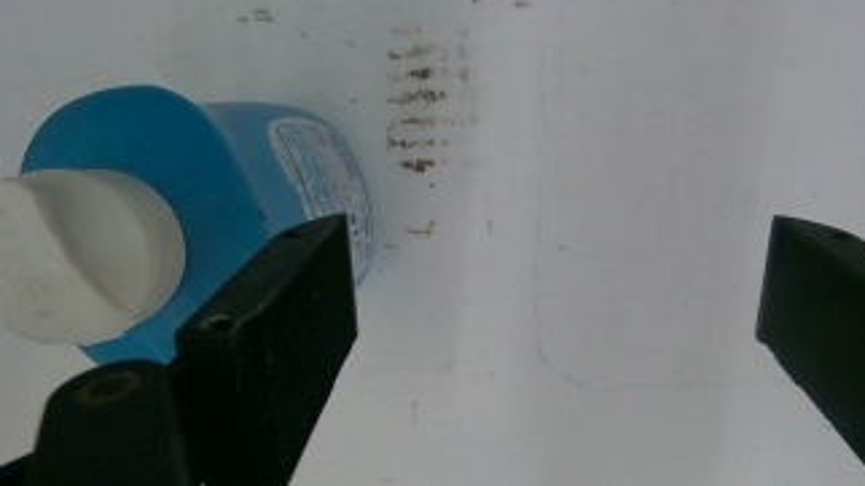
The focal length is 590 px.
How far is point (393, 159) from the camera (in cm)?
29.3
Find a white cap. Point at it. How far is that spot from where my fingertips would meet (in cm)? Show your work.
Where the fingertips would meet: at (550, 253), depth ~ 11.2 cm
White cap: at (68, 240), depth ~ 9.8 cm
Forward = object depth - fingertip depth = 9.8 - 11.2 = -1.4 cm
Right of the fingertips ~ -8.2 cm
Down from the fingertips ~ -0.3 cm
Total distance = sqrt(forward**2 + right**2 + down**2) = sqrt((-1.4)**2 + (-8.2)**2 + (-0.3)**2) = 8.3 cm
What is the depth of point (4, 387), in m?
0.29
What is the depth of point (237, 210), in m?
0.14
